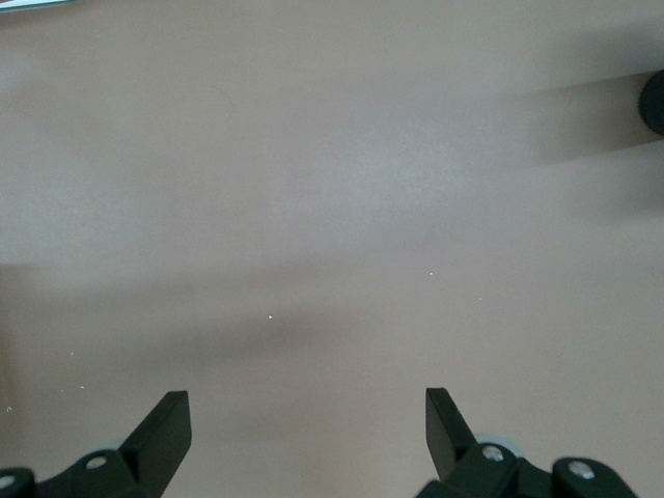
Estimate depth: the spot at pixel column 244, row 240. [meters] 0.593 m
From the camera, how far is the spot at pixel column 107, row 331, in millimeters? 609 mm
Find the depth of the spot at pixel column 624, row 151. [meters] 0.569 m
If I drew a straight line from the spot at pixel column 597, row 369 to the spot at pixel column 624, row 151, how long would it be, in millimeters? 323 mm
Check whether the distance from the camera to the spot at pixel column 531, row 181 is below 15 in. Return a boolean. false
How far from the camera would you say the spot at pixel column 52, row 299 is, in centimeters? 60.6 cm
